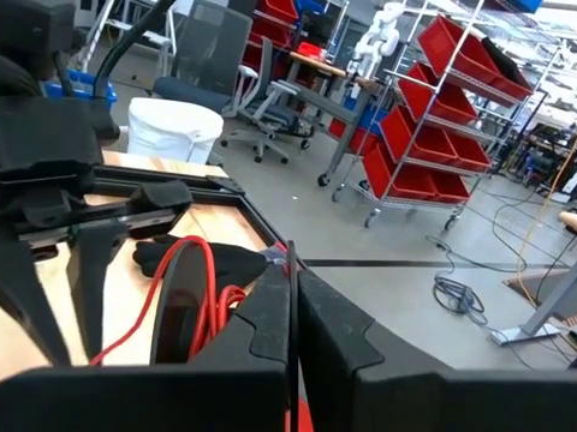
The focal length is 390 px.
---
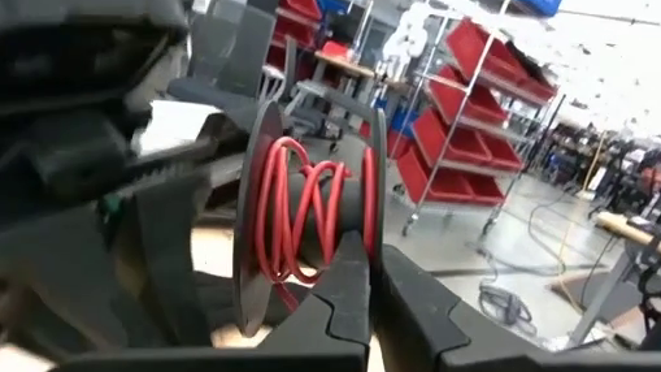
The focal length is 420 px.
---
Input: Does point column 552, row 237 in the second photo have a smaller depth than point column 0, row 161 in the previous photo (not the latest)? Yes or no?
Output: no
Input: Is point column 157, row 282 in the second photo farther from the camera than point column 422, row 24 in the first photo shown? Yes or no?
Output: no
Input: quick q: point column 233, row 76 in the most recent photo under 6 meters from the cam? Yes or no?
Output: yes
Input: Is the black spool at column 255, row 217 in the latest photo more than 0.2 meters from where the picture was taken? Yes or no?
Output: no
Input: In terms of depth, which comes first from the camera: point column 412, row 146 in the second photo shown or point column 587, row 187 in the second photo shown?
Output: point column 412, row 146 in the second photo shown
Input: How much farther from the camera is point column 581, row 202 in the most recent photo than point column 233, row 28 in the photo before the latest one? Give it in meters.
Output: 2.62
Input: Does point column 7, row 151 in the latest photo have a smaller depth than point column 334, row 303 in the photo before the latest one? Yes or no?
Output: no
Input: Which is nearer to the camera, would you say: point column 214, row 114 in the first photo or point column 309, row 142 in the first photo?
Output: point column 214, row 114 in the first photo
